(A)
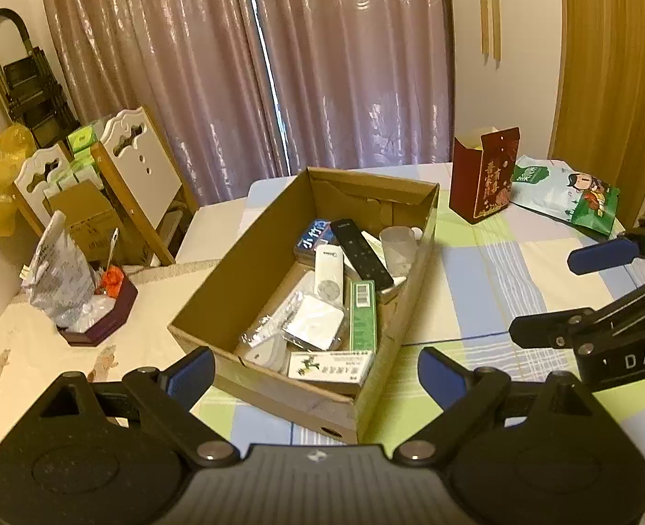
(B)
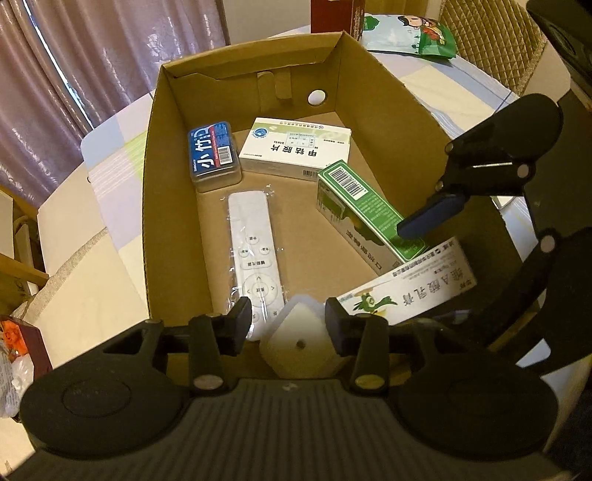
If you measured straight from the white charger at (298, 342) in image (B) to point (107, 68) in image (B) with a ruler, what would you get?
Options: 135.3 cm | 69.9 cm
135.3 cm
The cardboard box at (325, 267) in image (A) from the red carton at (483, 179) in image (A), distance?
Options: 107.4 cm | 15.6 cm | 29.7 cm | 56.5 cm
29.7 cm
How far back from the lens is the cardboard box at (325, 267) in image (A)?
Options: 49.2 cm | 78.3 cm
49.2 cm
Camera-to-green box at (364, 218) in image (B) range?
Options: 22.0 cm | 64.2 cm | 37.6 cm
22.0 cm
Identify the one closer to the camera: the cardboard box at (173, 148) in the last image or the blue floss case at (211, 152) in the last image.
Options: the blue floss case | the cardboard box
the cardboard box
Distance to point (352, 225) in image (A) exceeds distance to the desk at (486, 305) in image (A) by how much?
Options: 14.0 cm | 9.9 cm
9.9 cm
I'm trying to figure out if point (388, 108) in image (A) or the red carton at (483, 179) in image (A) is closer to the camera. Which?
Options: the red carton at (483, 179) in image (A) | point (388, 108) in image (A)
the red carton at (483, 179) in image (A)
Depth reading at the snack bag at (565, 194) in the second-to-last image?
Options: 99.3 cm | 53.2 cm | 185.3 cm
53.2 cm
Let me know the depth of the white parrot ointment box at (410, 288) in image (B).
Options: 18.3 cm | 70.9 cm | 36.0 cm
18.3 cm
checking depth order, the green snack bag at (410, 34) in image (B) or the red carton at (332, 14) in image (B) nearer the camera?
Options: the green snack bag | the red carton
the red carton
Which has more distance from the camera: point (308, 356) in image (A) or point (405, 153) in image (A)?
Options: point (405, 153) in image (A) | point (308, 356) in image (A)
point (405, 153) in image (A)
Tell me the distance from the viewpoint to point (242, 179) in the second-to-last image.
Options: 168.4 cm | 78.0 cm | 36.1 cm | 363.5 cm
168.4 cm
